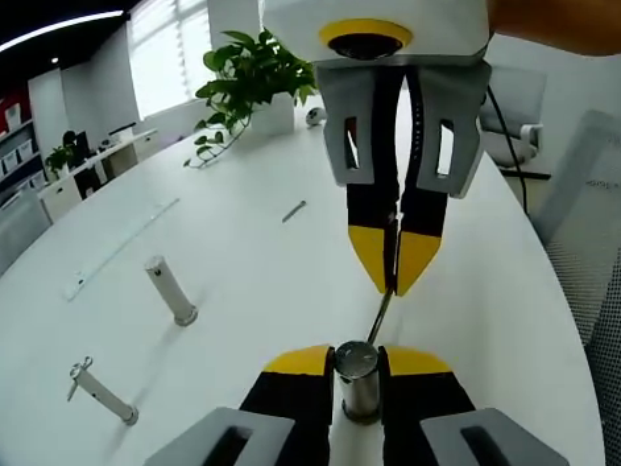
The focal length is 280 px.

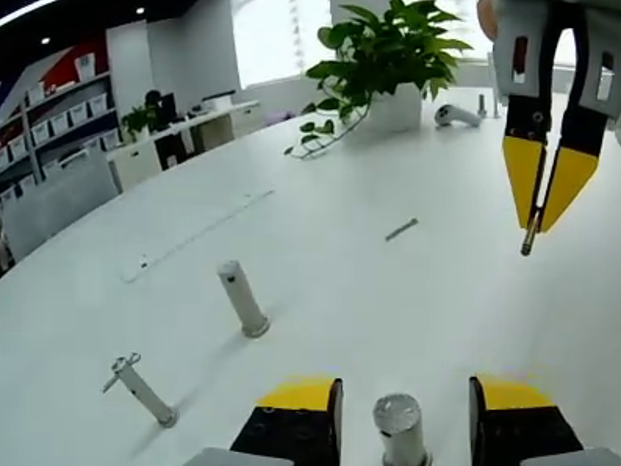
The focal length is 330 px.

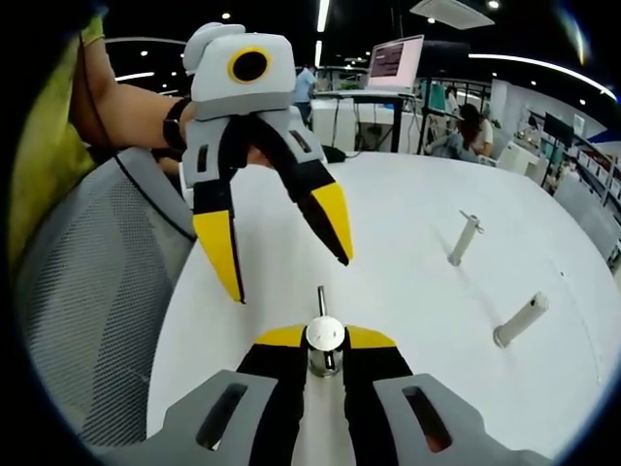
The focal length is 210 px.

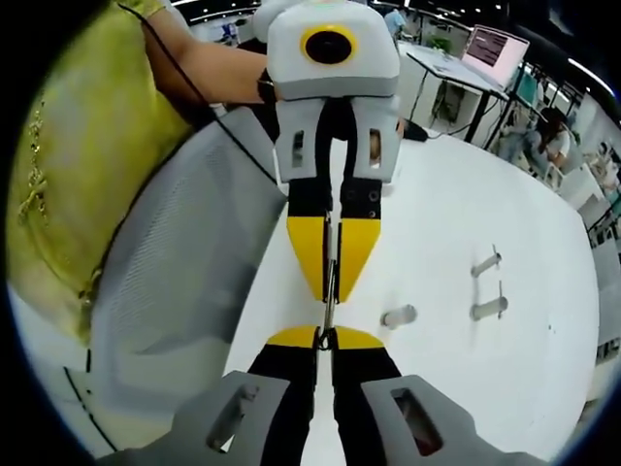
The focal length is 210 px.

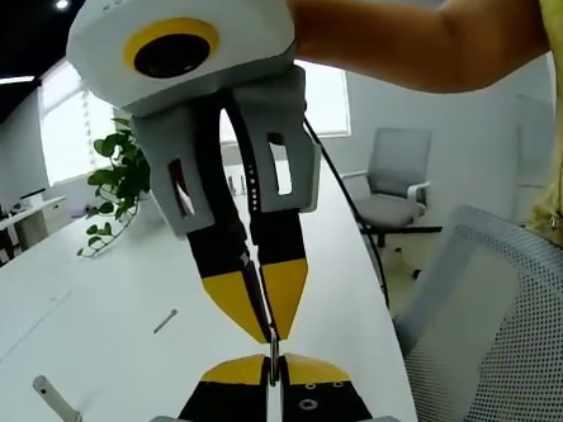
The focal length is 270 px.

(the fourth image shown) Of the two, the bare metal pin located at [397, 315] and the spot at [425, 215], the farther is the spot at [425, 215].
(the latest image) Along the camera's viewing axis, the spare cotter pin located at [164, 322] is 31.6 cm out.
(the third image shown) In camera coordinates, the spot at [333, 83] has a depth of 386.6 cm.
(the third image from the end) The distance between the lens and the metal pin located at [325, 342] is 9.6 cm.
